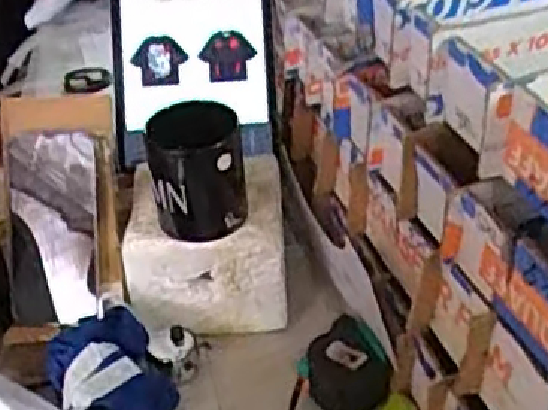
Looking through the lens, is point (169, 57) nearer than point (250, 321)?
No

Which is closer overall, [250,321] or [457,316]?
[457,316]

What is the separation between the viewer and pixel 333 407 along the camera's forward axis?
0.761 m

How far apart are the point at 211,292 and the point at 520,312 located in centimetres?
31.2

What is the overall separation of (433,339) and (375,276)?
2.92 inches

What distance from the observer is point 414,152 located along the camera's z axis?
0.652 metres

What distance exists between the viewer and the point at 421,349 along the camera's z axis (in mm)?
724

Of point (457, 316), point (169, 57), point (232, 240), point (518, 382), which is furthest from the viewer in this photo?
point (169, 57)

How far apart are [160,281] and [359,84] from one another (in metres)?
0.250

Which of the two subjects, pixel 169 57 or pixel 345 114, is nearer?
pixel 345 114

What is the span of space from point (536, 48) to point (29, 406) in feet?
1.580

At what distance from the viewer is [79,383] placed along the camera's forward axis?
0.713m

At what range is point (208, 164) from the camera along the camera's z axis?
73.2cm

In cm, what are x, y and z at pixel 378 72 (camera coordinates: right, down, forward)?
(8.8, -11.2, 75.0)

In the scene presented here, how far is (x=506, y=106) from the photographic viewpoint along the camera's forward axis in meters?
0.557

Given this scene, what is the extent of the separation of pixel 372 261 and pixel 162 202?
0.192m

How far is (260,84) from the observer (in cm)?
90.7

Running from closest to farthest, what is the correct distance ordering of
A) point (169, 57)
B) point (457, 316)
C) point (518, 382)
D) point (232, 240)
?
point (518, 382), point (457, 316), point (232, 240), point (169, 57)

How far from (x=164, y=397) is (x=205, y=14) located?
0.387 meters

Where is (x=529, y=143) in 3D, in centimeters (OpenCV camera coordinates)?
(15.6, -3.8, 55.1)

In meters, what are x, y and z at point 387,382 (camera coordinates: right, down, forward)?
(0.094, 0.149, 0.753)

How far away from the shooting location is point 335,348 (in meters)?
0.755

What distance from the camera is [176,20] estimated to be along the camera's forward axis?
893 mm
